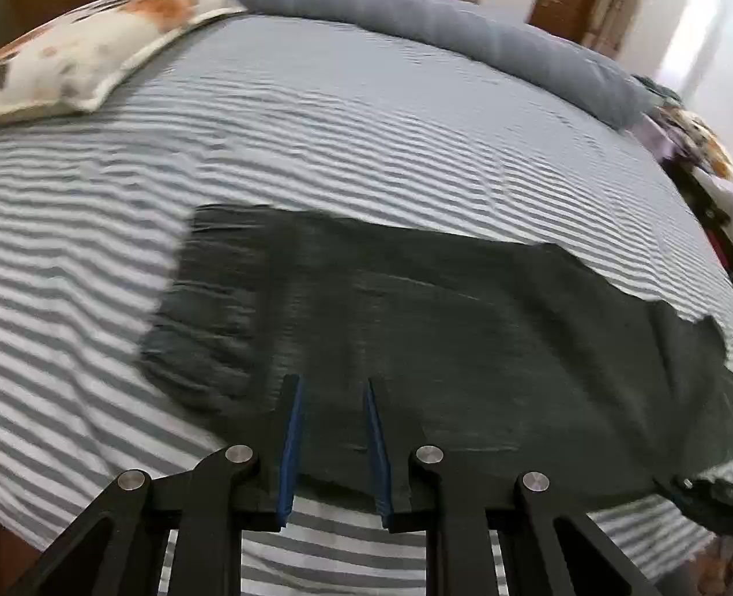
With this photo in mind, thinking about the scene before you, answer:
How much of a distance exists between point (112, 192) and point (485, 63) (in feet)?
3.182

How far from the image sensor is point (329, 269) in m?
0.238

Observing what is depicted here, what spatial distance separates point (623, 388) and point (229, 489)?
13.82 inches

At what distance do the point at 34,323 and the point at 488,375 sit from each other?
0.324 meters

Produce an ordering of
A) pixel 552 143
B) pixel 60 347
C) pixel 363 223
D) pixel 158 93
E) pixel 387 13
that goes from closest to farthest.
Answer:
pixel 60 347
pixel 363 223
pixel 158 93
pixel 552 143
pixel 387 13

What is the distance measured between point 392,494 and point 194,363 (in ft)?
0.486

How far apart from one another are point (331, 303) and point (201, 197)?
148mm

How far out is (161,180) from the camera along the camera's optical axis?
0.862 feet

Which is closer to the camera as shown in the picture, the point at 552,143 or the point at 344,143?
the point at 344,143

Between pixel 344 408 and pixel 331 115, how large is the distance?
34.1 cm

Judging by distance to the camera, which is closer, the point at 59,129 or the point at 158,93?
the point at 59,129

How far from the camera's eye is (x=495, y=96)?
1.985 ft

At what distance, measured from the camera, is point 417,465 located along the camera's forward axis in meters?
0.075

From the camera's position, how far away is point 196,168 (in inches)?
11.06

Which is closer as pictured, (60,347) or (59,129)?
(60,347)

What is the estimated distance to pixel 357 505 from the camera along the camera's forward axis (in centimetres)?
17.4

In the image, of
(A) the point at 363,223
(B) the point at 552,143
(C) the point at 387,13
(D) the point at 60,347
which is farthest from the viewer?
(C) the point at 387,13

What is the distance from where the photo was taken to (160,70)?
0.393 m

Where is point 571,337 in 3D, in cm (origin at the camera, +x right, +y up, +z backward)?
(18.7, -3.6, -28.1)

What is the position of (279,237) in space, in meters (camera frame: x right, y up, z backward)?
(-0.061, 0.042, -0.240)

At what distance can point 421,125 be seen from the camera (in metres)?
0.422

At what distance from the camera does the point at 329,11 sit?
27.24 inches

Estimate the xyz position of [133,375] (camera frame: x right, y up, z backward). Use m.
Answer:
(-0.137, -0.048, -0.174)
